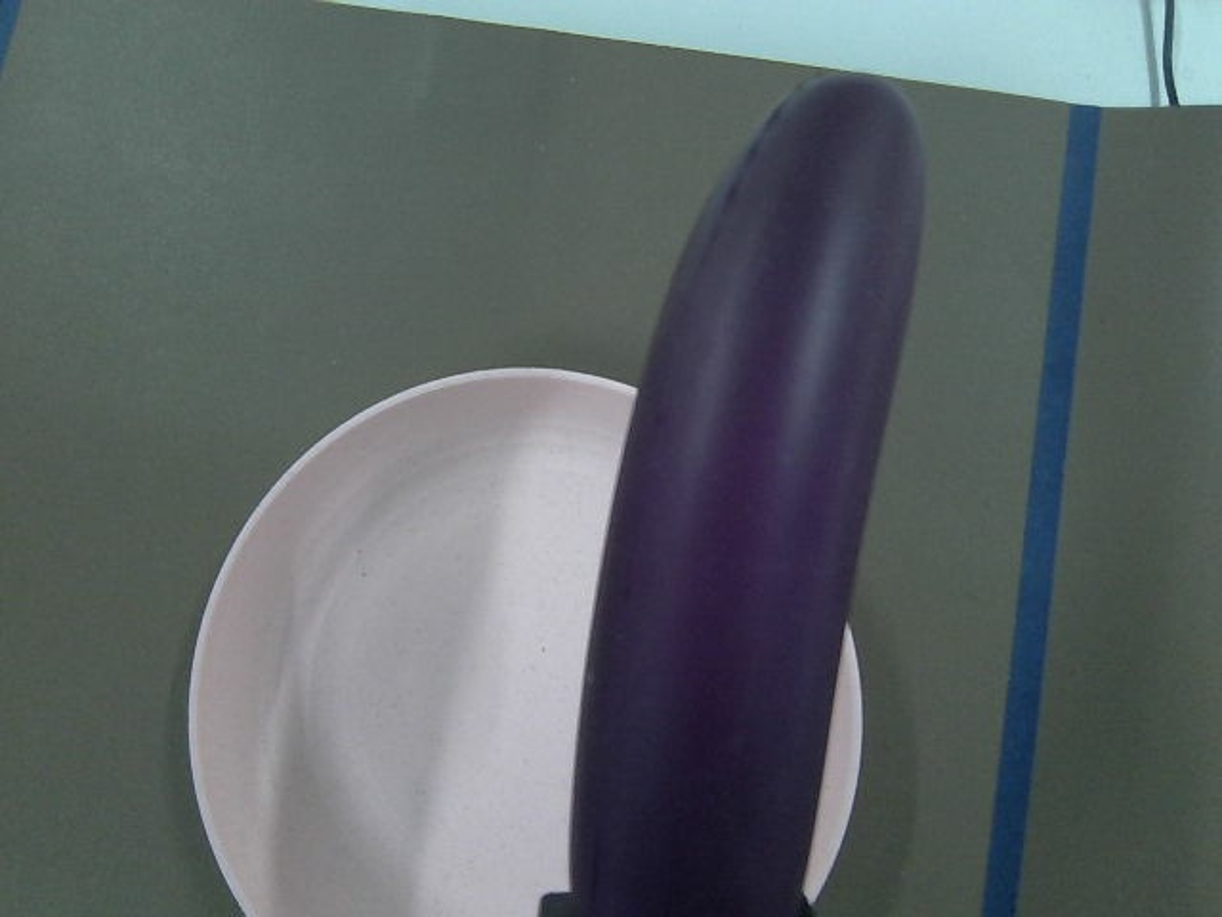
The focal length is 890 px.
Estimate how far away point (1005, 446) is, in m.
0.293
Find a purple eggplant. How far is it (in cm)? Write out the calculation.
Position in the image: (770, 373)
Edges: (619, 477), (862, 522)
Span in the image = sqrt((862 - 619)**2 + (522 - 477)**2) = 247 px
Actual span ~ 2.6 cm
Distance from the camera = focal length * actual span / span in the image = 890 * 2.6 / 247 = 9.4 cm
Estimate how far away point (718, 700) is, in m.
0.088
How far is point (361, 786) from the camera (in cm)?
28.6
